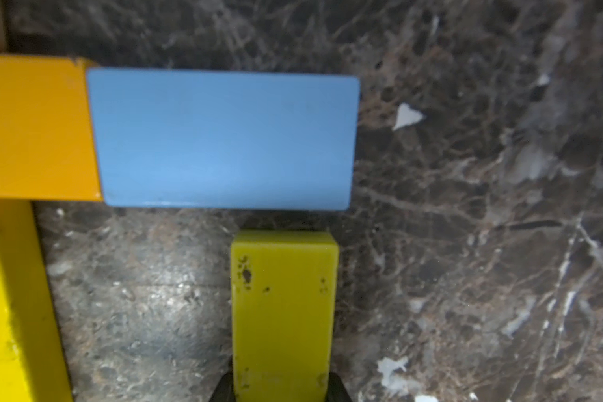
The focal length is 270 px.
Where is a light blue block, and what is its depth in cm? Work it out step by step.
Position in the image: (206, 139)
Edge pixels: (94, 136), (354, 143)
Size in the image = √((354 − 94)² + (143 − 136)²) = 260 px
Real size ≈ 6.0 cm
Distance from the camera = focal length × real size / size in the image = 270 × 6.0 / 260 = 6.2 cm
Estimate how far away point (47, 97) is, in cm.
5.8
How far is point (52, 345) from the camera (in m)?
0.086
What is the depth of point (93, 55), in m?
0.069
